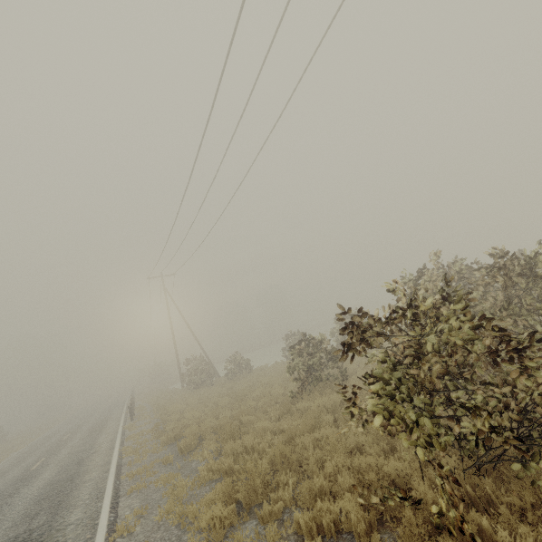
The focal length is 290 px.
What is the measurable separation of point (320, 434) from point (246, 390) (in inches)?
360

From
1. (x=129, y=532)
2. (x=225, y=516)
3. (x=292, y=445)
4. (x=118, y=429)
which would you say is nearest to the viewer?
(x=225, y=516)

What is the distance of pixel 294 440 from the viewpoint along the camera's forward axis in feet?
24.6

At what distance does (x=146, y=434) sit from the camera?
1428cm

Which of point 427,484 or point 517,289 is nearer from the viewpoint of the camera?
point 427,484

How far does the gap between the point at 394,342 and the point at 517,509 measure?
8.07 feet

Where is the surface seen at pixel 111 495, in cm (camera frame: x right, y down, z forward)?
(-435, 623, 780)

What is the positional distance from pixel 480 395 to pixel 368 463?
2.62 m

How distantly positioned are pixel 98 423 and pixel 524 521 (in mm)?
26516

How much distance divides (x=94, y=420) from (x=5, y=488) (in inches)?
597

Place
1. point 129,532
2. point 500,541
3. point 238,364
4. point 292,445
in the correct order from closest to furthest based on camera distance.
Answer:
point 500,541 < point 129,532 < point 292,445 < point 238,364

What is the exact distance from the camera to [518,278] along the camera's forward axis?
5.82 metres

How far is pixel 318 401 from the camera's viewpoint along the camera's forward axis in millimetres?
9193

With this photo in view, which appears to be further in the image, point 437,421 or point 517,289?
point 517,289

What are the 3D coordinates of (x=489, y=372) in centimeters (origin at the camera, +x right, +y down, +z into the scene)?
(550, 261, 714)

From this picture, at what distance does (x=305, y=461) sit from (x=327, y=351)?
599 cm

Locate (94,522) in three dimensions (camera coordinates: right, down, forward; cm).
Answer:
(-402, 581, 648)

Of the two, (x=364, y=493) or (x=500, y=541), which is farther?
(x=364, y=493)

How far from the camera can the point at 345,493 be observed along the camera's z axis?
4757 millimetres

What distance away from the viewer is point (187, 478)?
25.2ft

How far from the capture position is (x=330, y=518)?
13.8 ft
